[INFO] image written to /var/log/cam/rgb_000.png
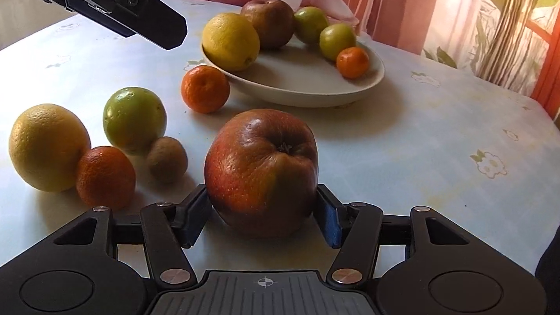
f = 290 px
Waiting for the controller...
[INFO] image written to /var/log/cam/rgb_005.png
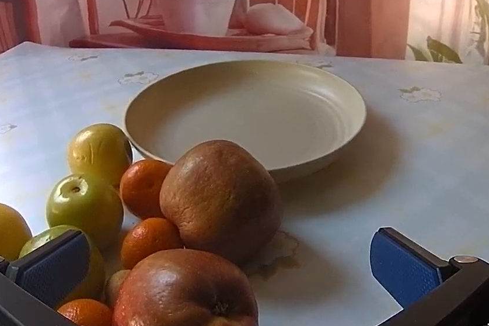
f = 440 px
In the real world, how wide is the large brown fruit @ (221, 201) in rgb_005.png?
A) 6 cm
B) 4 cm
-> A
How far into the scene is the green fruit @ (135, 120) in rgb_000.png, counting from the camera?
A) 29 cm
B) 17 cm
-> B
